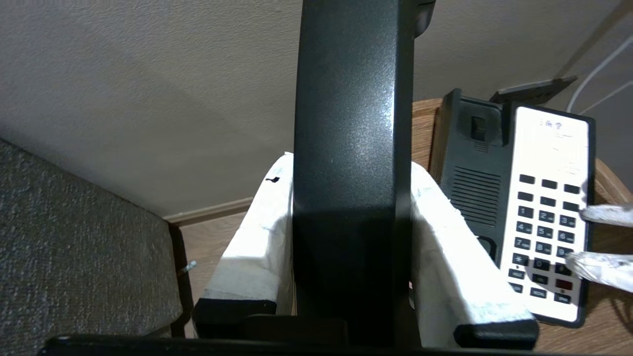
- What's the 3D distance pixel (x=581, y=302) to pixel (x=47, y=168)?
- 25.2 inches
- I need to know: is the handset near (x=352, y=124) nearer the camera than pixel (x=47, y=168) is?
- Yes
- Between the handset near (x=352, y=124) and pixel (x=72, y=49), what's the distance?
- 13.8 inches
- How much farther away does pixel (x=594, y=101) sit than pixel (x=581, y=302)?
- 19.7 inches
